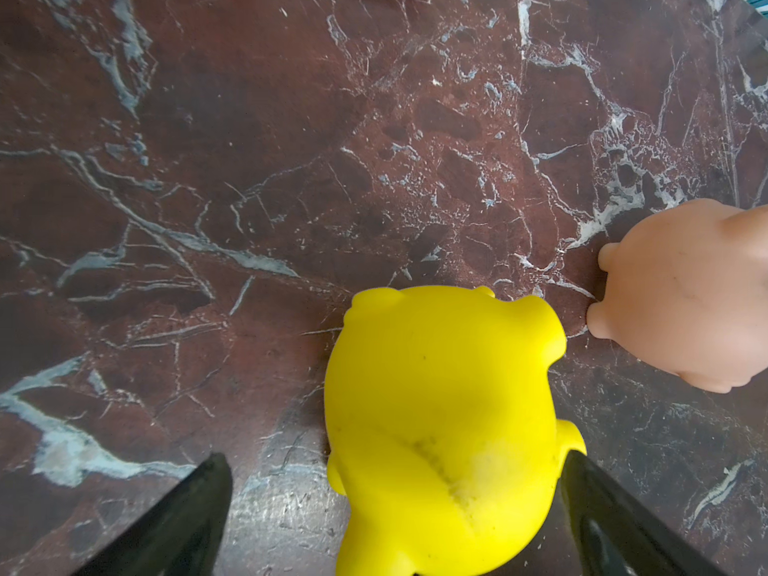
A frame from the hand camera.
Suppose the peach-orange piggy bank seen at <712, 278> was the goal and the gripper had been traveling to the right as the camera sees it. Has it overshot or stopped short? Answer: Stopped short.
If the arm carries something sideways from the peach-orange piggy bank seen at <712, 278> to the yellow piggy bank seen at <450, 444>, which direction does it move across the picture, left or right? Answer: Left.
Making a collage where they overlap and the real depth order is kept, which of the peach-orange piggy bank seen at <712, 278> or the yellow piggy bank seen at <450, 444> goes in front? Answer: The yellow piggy bank.
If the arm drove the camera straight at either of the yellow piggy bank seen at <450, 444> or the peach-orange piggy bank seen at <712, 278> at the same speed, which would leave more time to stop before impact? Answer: The peach-orange piggy bank.
